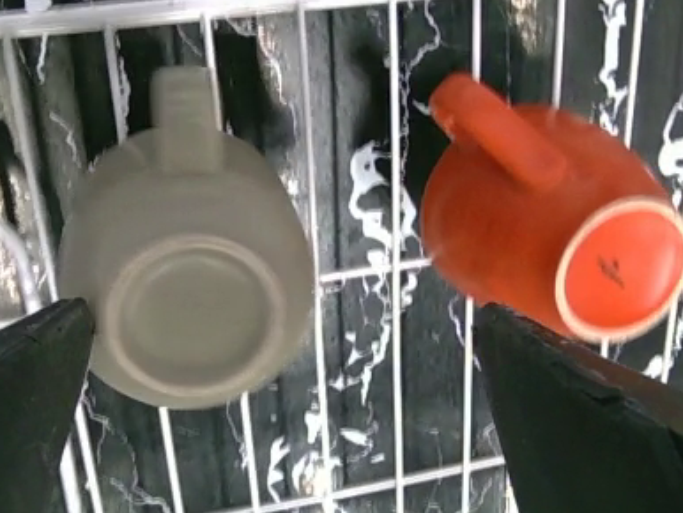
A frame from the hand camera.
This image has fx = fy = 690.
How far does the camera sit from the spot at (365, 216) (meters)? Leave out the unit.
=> 0.261
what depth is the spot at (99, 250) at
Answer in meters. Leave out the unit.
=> 0.145
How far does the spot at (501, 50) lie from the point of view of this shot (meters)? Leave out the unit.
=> 0.252
